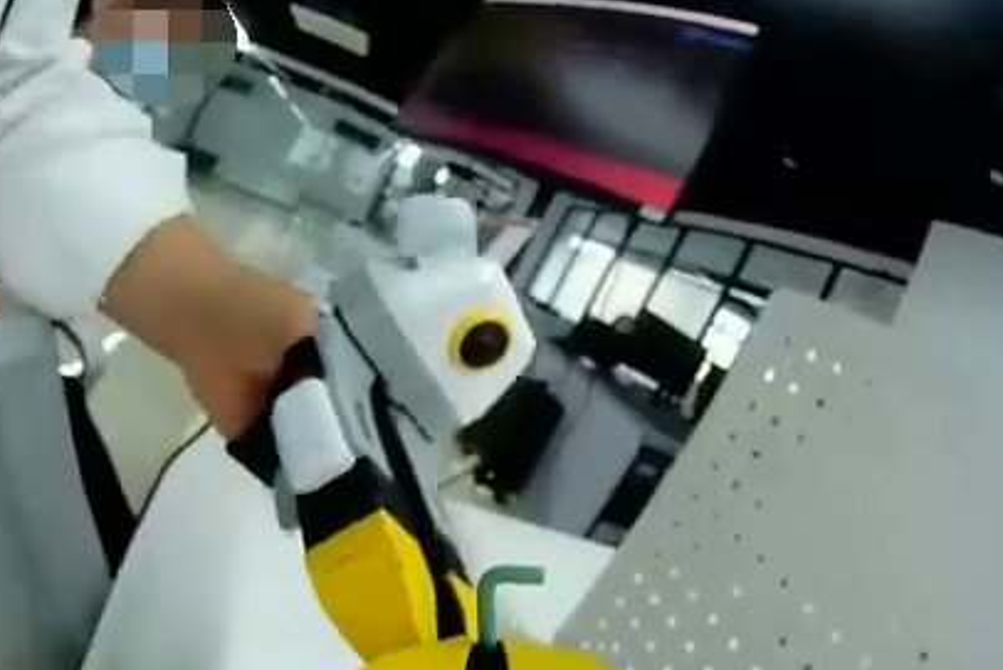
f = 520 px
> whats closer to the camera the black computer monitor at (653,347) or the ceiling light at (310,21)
The black computer monitor.
